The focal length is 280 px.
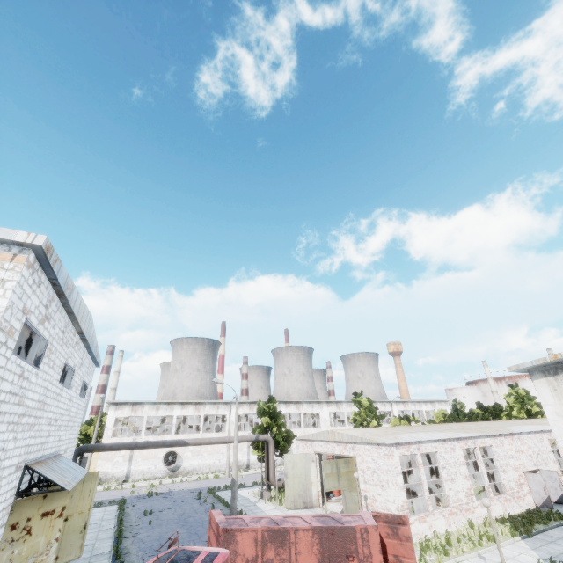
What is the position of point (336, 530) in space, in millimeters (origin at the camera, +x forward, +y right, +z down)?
(9797, 1913, 8649)

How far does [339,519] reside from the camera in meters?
10.4

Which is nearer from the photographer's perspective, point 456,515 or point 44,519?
point 44,519

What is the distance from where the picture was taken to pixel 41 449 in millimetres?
12289

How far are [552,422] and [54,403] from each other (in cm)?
2062

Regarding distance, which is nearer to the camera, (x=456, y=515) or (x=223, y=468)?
(x=456, y=515)

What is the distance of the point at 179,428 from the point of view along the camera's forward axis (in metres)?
63.1

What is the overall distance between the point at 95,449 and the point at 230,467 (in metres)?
26.3

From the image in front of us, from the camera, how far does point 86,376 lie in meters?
19.6

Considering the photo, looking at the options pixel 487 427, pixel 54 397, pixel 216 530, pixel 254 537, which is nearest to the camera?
pixel 254 537

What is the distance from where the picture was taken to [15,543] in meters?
10.0

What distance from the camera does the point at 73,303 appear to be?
11875 mm

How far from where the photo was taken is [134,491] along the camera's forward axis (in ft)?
102

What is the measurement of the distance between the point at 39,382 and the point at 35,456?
12.7 ft

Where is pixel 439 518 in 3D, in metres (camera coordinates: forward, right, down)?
(17.55, 9.84, 14.78)

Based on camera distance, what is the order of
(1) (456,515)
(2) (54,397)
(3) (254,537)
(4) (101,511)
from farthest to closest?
(4) (101,511), (1) (456,515), (2) (54,397), (3) (254,537)

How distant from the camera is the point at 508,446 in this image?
22.9 meters

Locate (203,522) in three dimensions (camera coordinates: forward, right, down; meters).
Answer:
(20.91, -5.78, 17.93)

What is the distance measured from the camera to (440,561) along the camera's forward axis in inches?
540

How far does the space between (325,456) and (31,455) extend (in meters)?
41.0

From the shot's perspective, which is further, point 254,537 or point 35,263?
point 254,537

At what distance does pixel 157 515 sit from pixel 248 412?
82.1ft

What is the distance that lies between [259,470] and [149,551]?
30.9m
